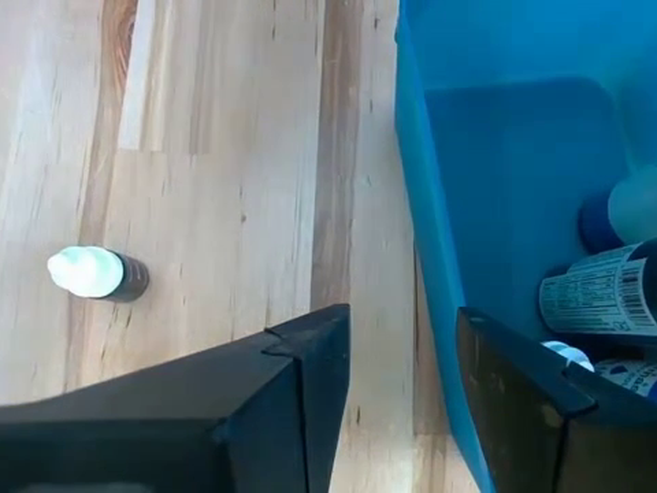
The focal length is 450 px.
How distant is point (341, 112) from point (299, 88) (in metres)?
0.02

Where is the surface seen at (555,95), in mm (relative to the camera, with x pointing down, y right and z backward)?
(-75, 112, -208)

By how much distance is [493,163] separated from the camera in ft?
0.66

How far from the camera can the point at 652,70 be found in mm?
181

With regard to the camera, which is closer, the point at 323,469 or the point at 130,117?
the point at 323,469

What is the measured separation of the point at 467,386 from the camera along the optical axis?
0.306 feet

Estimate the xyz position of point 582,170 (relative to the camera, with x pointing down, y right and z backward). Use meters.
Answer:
(-0.036, 0.122, -0.201)

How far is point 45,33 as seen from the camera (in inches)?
8.38

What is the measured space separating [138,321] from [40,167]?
81 millimetres

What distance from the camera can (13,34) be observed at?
213 millimetres

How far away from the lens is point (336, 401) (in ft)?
0.27

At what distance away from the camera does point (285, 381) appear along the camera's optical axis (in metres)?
0.06

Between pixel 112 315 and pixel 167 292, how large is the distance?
0.02 metres

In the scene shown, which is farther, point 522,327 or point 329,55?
point 329,55

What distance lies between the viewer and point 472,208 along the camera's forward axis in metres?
0.20

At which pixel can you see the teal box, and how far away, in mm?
(538, 206), 198 mm

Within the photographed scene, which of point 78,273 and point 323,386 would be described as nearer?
point 323,386
